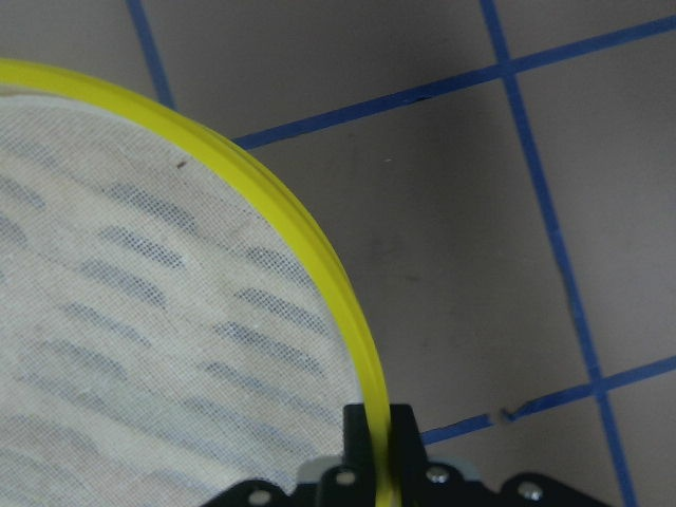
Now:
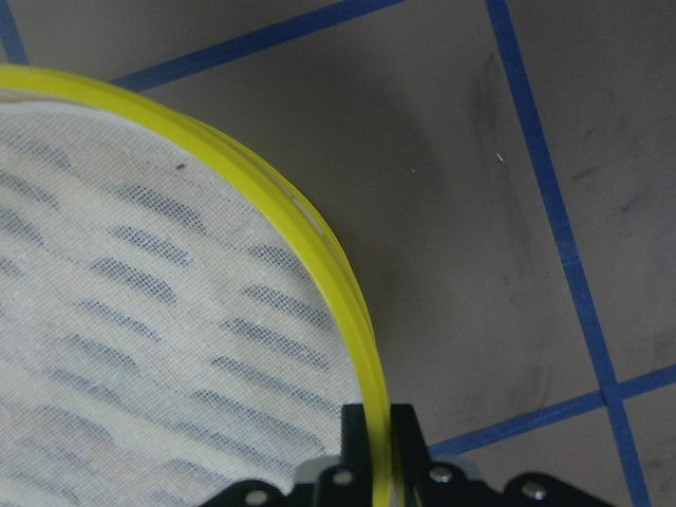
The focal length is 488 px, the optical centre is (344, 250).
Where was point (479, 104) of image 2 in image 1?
hidden
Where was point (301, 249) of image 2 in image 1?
moved
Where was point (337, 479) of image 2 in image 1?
on the gripper
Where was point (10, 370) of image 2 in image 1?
out of view
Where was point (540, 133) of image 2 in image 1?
hidden
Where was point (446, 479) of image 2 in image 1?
on the gripper
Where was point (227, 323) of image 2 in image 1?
moved
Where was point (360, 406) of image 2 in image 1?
on the gripper
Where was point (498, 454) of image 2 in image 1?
out of view
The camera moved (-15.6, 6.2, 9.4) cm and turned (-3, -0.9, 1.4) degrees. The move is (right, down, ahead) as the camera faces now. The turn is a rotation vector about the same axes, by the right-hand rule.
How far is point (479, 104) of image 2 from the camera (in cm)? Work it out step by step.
Match in image 1: hidden, so can't triangulate
Depth by eye ≈ 25.3 cm
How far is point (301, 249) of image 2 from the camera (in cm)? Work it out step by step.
Match in image 1: it moved, so can't triangulate
Depth by eye ≈ 13.2 cm
